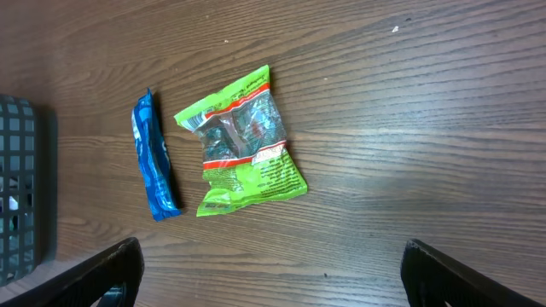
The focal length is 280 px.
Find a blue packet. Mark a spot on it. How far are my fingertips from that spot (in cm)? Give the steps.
Where the fingertips would meet: at (269, 253), depth ≈ 9.5 cm
Blue packet: at (154, 163), depth ≈ 40.0 cm
Forward = object depth − fingertip depth = 40.0 − 9.5 = 30.5 cm
Right of the fingertips ≈ -16.7 cm
Down from the fingertips ≈ -1.9 cm
Distance = √(forward² + right² + down²) = √(30.5² + (-16.7)² + (-1.9)²) = 34.8 cm
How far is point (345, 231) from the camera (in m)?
0.32
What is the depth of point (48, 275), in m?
0.59
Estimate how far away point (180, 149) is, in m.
0.42
